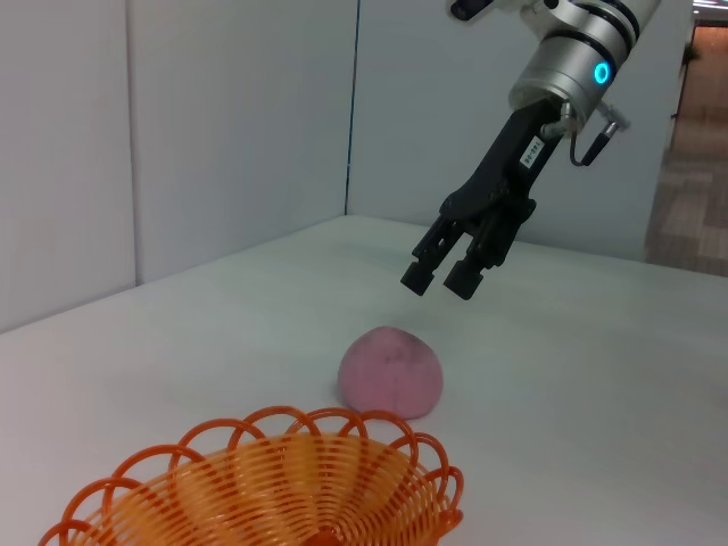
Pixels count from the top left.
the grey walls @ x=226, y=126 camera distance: 68 centimetres
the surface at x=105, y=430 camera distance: 39 centimetres
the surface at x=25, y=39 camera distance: 47 centimetres
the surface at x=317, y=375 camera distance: 46 centimetres
